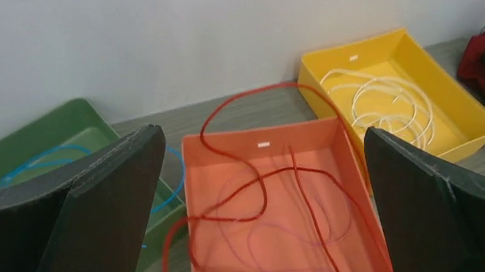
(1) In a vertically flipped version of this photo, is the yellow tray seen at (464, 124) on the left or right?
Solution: right
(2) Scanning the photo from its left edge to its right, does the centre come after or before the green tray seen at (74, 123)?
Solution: after
